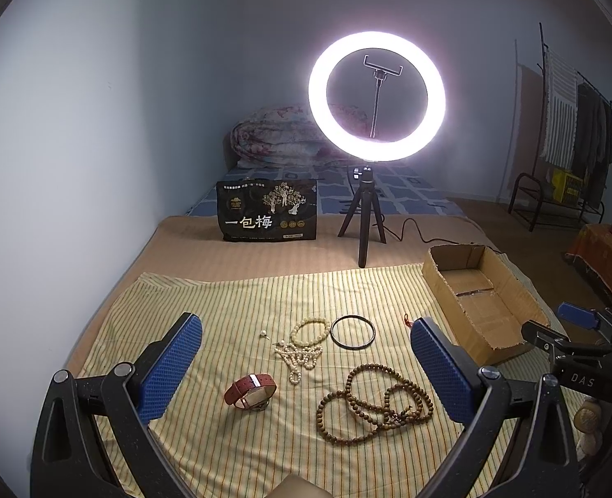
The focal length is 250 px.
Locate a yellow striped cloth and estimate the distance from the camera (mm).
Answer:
[229, 297], 439 mm

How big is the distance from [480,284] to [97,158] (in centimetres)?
84.9

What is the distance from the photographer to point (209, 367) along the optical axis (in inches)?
12.45

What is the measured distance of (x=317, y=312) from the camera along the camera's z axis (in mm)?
415

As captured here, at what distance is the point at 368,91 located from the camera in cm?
141.3

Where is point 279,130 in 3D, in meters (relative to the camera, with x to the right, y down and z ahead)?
(-0.128, -0.572, 1.133)

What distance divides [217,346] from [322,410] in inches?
7.13

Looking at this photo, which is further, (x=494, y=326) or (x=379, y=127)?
(x=379, y=127)

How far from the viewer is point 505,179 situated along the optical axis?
5.525ft

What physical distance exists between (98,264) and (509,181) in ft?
8.820

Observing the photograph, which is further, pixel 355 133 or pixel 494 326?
pixel 355 133

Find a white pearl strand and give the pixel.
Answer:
(298, 355)

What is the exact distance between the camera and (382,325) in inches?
15.15

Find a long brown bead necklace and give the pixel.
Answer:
(374, 402)

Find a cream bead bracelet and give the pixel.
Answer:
(310, 330)

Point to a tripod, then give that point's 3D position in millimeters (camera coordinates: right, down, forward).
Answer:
[366,231], at (127, -36, 522)

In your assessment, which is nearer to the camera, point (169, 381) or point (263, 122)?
point (169, 381)

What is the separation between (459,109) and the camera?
4.713 ft

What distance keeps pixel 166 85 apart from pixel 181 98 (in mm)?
115

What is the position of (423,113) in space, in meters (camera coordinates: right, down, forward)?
(0.215, -0.245, 0.380)

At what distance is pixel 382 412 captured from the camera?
259mm

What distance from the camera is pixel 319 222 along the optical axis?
69.6cm

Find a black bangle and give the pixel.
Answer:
(352, 332)
